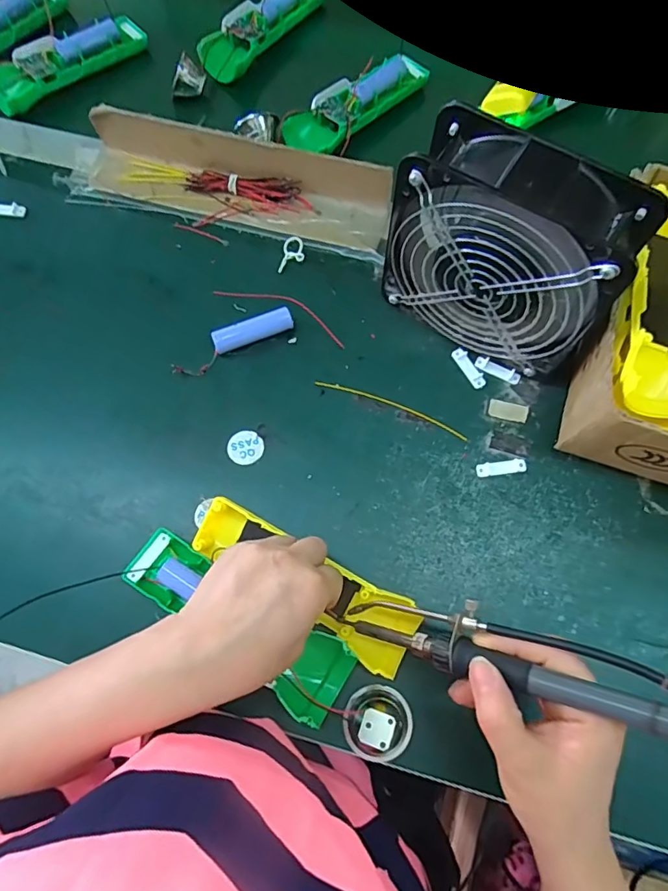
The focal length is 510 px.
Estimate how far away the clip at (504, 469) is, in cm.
38.5
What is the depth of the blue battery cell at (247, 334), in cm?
41.5
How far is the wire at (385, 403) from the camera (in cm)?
40.3
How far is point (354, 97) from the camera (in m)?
0.486
